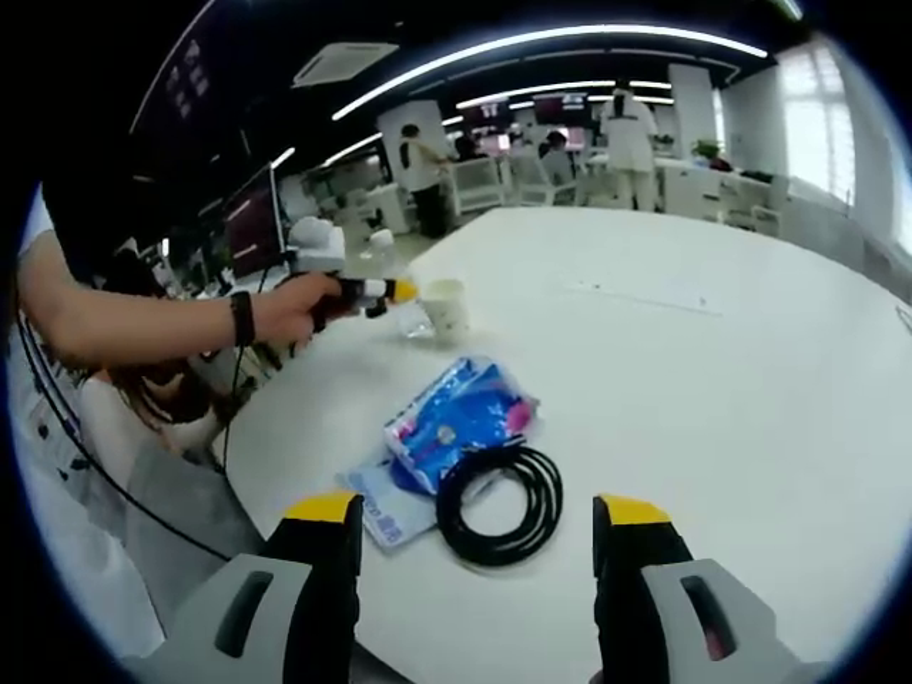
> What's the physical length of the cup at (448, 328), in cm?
10.2 centimetres
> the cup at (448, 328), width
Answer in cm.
5.5 centimetres
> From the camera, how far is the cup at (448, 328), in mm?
437 millimetres
